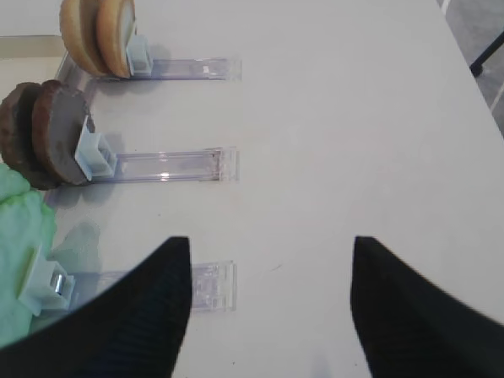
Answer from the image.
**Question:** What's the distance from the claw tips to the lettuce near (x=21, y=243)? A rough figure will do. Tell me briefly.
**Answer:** It's 24 centimeters.

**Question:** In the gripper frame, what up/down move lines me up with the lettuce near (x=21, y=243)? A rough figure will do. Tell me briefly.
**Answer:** Go 8 centimeters down.

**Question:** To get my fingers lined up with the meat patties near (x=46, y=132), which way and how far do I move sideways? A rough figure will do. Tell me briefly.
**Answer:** 17 centimeters to the left.

